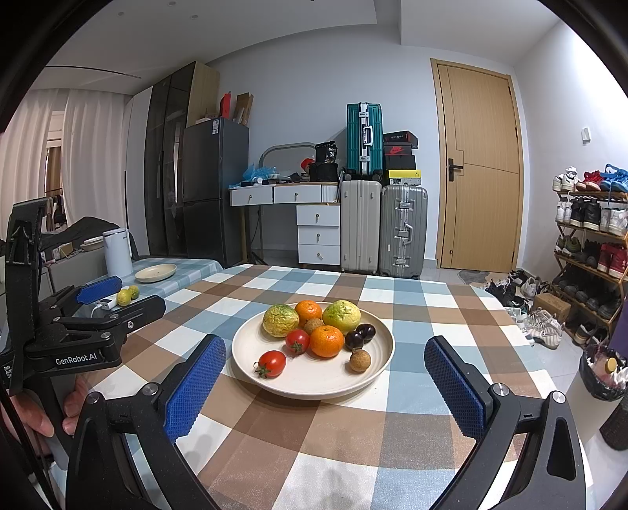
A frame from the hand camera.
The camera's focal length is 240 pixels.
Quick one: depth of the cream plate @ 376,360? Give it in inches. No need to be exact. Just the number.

11

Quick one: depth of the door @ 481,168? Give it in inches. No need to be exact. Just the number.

71

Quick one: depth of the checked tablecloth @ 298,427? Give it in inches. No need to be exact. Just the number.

7

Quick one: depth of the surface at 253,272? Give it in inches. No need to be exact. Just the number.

24

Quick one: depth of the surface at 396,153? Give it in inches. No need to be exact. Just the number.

66

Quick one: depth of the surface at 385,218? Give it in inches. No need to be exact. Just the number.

67

